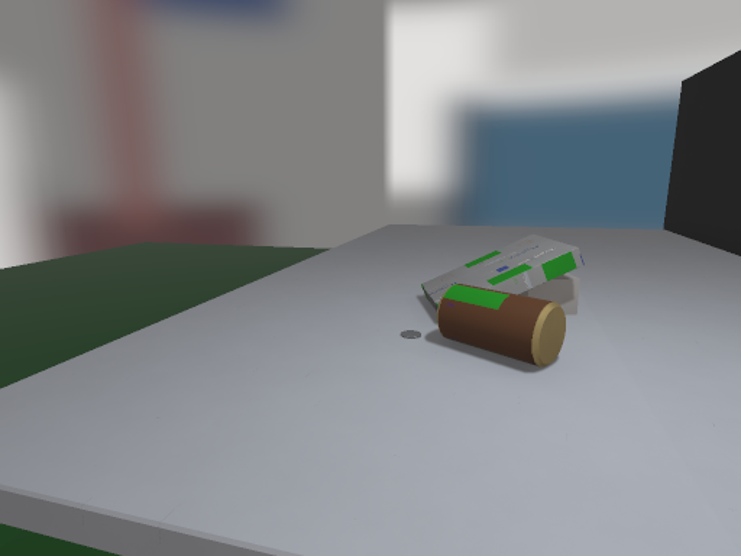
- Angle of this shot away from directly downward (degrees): 77
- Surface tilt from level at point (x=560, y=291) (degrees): 90
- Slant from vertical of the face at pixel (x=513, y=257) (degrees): 67
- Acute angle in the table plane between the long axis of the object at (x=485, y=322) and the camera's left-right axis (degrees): 46
